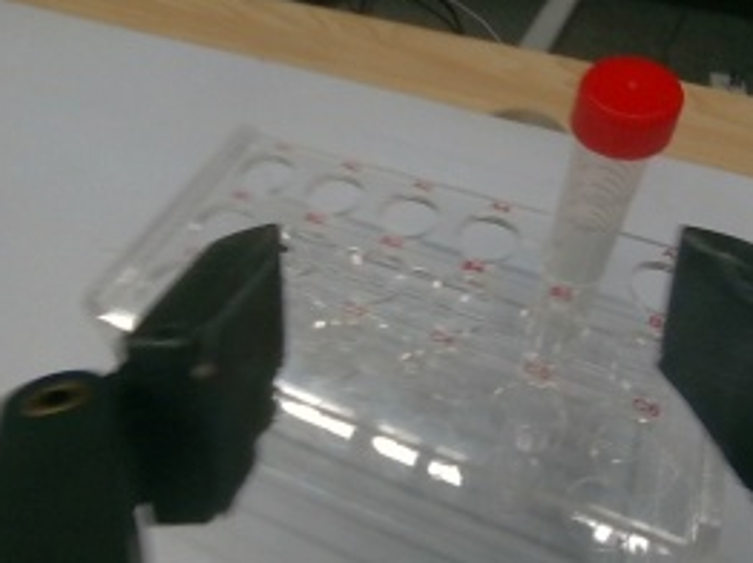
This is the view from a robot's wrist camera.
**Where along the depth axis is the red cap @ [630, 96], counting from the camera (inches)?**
I'd estimate 4.8 inches.

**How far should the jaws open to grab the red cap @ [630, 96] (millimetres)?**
Just about 19 millimetres.

